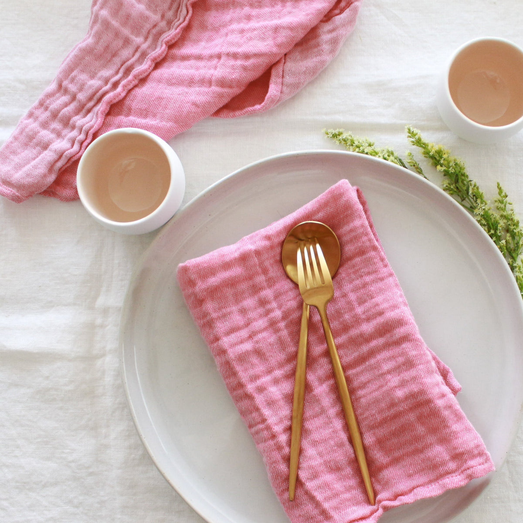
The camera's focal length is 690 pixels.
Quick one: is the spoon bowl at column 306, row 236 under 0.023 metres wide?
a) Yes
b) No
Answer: b
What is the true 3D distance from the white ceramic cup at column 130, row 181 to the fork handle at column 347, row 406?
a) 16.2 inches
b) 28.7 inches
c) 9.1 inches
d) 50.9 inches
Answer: c
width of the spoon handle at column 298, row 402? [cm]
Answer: 0.7 centimetres
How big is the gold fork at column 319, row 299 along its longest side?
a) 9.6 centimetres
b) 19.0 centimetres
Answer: b
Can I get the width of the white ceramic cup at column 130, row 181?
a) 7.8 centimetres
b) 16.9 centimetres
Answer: a
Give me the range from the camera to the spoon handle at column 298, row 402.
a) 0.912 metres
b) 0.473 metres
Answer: b
